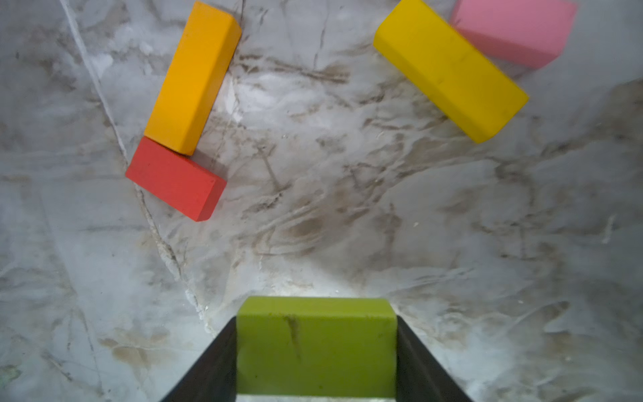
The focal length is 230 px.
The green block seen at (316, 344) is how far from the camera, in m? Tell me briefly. The green block seen at (316, 344) is at a depth of 0.080 meters.
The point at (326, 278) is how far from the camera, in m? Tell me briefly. The point at (326, 278) is at a depth of 0.152 meters.
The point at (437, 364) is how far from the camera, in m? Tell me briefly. The point at (437, 364) is at a depth of 0.067 meters.
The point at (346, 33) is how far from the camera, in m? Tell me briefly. The point at (346, 33) is at a depth of 0.151 meters.
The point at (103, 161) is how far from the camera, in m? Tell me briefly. The point at (103, 161) is at a depth of 0.171 meters.
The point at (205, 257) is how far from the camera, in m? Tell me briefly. The point at (205, 257) is at a depth of 0.162 meters.
